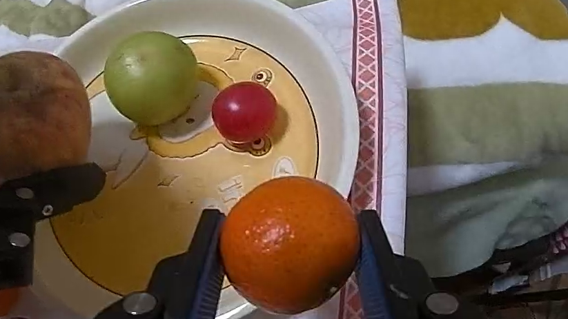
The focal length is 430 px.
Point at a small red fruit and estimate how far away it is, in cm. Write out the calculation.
Position in the image: (244, 109)
Edge pixels: (216, 126), (274, 97)
Size in the image = √((274 - 216)² + (126 - 97)²) = 65 px
True size ≈ 3.2 cm
Depth = focal length · true size / size in the image = 430 · 3.2 / 65 = 21.2 cm
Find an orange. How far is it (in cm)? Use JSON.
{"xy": [290, 233], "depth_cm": 9.5}
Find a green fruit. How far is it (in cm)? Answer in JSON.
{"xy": [148, 69], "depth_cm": 20.1}
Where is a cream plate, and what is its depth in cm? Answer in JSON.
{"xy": [99, 252], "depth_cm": 19.7}
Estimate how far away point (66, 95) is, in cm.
16.6
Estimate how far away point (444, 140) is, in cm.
36.7
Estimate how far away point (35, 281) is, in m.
0.167
